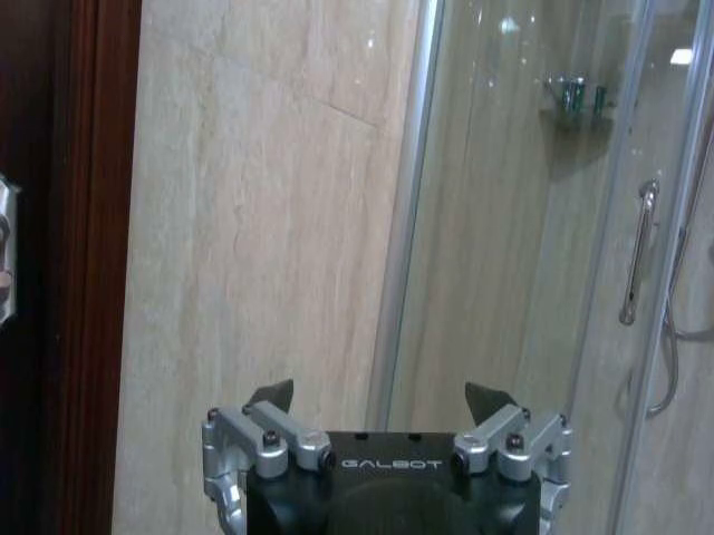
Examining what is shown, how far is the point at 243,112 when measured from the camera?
1.781 feet

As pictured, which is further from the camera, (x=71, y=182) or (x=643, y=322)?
(x=643, y=322)

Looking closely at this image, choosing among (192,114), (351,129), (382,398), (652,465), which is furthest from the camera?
(652,465)

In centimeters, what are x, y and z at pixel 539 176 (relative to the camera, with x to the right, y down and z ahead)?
(30.4, -12.6, 62.6)

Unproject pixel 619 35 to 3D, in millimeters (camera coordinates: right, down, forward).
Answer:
(389, -273, 549)

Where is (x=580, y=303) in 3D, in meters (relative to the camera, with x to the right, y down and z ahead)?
(0.340, 0.035, 0.568)

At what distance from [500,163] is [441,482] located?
0.634 m

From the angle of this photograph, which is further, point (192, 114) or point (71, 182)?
point (192, 114)

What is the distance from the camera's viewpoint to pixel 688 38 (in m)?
0.503

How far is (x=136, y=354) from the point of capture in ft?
1.610

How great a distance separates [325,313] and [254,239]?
182 mm

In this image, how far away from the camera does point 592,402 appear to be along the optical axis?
1.816 ft

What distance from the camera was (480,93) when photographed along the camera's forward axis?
71.3 cm

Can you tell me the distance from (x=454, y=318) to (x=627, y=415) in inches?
11.49

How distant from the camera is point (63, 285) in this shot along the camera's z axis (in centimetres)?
42.8

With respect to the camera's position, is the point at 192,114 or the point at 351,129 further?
the point at 351,129

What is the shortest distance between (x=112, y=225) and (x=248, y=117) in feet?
0.714

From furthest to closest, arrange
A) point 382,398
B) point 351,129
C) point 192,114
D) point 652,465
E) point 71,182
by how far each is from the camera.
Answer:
point 652,465 → point 382,398 → point 351,129 → point 192,114 → point 71,182

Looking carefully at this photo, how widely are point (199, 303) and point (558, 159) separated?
60.1 centimetres

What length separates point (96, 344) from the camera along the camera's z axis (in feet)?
1.461

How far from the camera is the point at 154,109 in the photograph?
466 millimetres

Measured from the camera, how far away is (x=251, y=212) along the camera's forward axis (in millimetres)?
572

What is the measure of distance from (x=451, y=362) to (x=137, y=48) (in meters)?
0.624
